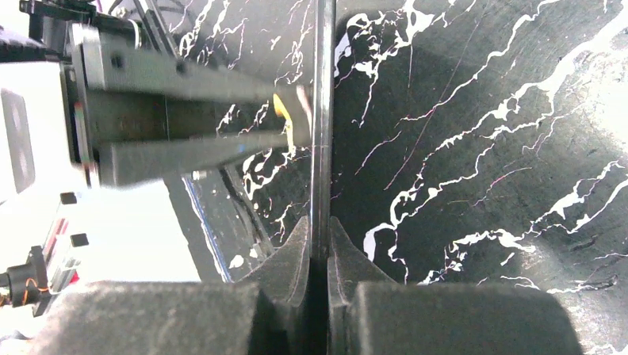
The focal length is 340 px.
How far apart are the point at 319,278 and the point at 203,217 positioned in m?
0.372

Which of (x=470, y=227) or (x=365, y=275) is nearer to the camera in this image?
(x=365, y=275)

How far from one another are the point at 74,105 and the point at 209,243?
29.0cm

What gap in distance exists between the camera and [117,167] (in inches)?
6.73

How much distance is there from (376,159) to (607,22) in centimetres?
15.9

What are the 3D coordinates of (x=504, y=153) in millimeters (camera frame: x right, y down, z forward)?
(120, -15, 212)

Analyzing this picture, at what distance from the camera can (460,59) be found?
0.744 ft

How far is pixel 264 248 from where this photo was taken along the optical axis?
14.59 inches

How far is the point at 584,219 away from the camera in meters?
0.187

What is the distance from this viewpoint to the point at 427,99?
243mm

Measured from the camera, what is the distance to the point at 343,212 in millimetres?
297

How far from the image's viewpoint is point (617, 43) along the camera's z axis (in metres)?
0.174

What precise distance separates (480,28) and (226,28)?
11.11 inches

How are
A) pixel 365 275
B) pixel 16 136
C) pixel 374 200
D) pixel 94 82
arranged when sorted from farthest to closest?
pixel 374 200 → pixel 94 82 → pixel 16 136 → pixel 365 275

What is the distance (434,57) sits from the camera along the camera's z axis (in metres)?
0.238

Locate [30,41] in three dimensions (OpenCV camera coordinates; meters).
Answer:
(-0.203, -0.097, 0.250)

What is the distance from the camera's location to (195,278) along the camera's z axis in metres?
0.459

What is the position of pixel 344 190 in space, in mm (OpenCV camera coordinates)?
(26, 11, 295)

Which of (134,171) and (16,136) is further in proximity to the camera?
(134,171)

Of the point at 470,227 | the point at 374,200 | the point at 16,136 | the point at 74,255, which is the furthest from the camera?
the point at 74,255

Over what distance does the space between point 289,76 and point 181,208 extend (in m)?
0.255

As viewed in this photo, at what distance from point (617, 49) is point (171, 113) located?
9.86 inches

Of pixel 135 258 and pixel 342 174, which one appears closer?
pixel 342 174
